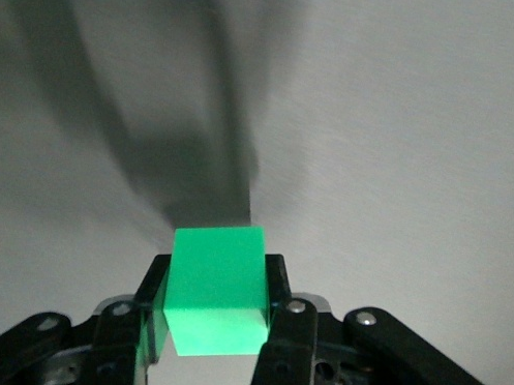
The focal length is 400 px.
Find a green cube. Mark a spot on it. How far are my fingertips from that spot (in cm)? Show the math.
Where the fingertips would meet: at (220, 294), depth ≈ 16.4 cm
Green cube: at (215, 293), depth ≈ 13.5 cm
Ahead = object depth - fingertip depth = 13.5 - 16.4 = -2.9 cm
Right of the fingertips ≈ 0.0 cm
Down from the fingertips ≈ -1.1 cm
Total distance = √(ahead² + right² + down²) = √((-2.9)² + 0.0² + (-1.1)²) = 3.1 cm
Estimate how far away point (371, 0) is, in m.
0.117
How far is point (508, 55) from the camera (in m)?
0.131
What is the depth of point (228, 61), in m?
0.127
